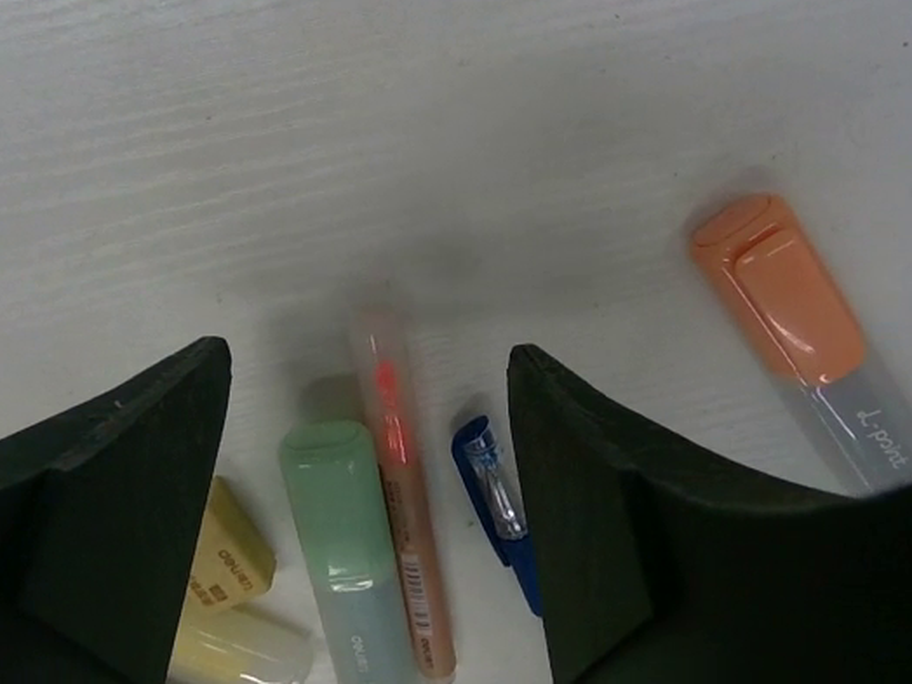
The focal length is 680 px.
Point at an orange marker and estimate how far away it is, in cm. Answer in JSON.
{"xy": [754, 253], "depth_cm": 14.7}
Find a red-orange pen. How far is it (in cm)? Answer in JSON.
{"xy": [380, 345], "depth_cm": 16.8}
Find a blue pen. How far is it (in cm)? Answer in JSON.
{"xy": [476, 453], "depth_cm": 17.3}
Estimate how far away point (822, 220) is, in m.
0.158
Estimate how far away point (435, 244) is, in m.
0.160
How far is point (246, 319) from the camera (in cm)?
16.7
